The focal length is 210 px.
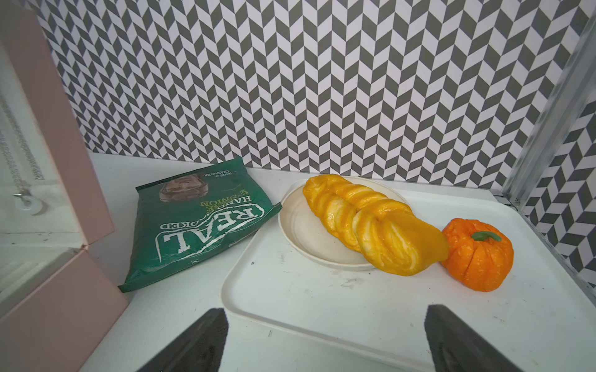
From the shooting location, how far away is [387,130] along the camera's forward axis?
1.289 feet

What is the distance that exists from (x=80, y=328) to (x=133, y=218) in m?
0.206

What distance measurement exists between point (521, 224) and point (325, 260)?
1.024 feet

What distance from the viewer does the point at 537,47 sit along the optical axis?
0.297 metres

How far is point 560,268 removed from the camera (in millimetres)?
252

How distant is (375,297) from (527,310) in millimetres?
153

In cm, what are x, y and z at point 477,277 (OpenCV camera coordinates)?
(16.4, 7.7, 20.9)

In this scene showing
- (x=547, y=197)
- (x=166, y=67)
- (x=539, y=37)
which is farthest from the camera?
(x=166, y=67)

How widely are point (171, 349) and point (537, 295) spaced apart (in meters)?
0.334

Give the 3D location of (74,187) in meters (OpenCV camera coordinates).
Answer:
(-0.199, -0.006, 0.171)

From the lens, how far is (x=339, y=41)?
0.339m

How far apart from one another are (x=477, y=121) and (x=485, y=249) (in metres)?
0.250

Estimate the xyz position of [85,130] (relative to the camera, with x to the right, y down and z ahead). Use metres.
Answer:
(-0.615, -0.163, 0.556)

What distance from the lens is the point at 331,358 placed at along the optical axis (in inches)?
7.17

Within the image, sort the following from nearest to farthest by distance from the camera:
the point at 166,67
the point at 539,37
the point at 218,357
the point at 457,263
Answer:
the point at 218,357 → the point at 457,263 → the point at 539,37 → the point at 166,67

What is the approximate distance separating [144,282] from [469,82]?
51.7 cm

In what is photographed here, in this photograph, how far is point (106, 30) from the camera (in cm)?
41.1

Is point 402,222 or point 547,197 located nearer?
point 402,222

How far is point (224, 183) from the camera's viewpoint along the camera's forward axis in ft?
1.306

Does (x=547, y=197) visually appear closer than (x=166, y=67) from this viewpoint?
Yes

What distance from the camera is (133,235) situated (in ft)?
1.024

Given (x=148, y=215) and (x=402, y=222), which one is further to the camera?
(x=148, y=215)

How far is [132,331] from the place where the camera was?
20.3 centimetres
